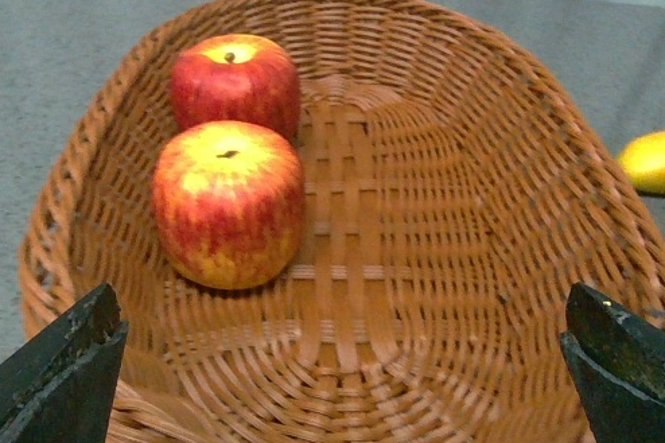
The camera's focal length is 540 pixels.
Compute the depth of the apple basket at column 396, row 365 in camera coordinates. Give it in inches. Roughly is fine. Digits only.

9

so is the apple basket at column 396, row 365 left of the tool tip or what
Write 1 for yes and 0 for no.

0

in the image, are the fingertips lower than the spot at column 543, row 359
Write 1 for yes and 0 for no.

0

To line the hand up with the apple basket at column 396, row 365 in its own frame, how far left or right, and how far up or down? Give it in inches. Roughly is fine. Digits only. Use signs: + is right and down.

1, 4

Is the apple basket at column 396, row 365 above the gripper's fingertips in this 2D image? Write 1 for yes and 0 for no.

0

